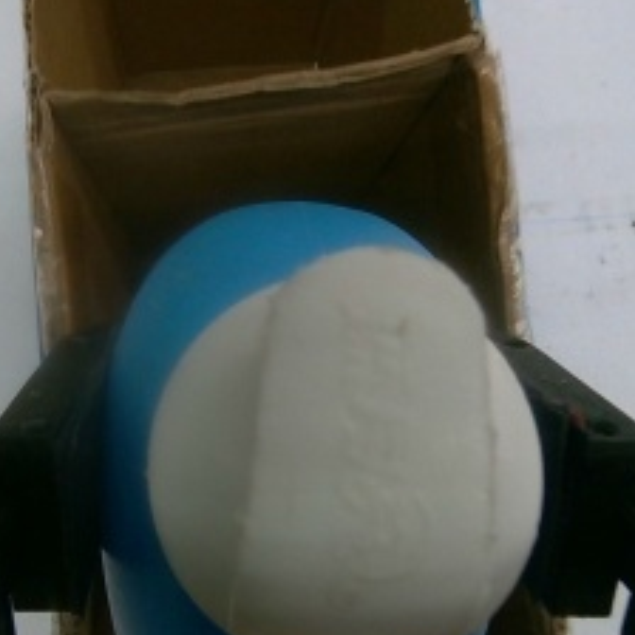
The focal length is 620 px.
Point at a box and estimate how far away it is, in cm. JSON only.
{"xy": [228, 94], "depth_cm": 13.4}
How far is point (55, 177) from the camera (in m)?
0.130
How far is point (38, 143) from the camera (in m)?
0.127
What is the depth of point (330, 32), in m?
0.269
